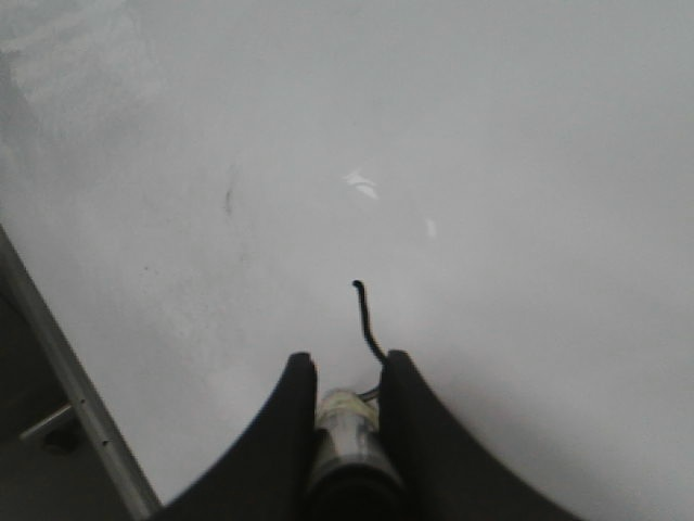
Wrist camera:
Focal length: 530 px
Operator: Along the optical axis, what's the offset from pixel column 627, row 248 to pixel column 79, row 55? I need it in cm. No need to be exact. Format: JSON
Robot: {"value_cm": 15}
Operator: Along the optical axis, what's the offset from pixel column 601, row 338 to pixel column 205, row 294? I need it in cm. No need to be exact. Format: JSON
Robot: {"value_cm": 6}
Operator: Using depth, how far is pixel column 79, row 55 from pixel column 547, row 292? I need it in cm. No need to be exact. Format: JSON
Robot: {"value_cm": 30}
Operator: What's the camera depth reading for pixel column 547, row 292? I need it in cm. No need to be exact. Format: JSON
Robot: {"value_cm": 17}
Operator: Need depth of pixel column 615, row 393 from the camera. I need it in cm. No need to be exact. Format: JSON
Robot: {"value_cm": 17}
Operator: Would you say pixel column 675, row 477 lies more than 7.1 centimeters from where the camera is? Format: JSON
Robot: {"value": true}
